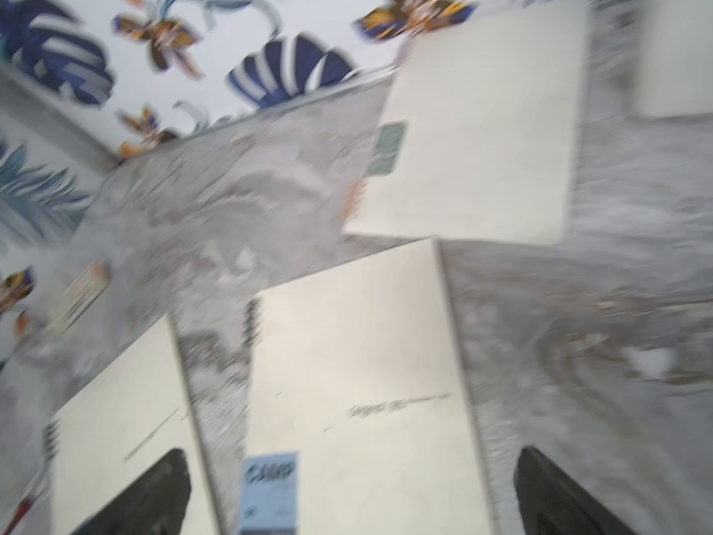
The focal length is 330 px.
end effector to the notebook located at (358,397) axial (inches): 5.1
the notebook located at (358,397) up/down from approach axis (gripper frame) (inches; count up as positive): -4.1
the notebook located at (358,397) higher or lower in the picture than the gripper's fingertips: higher
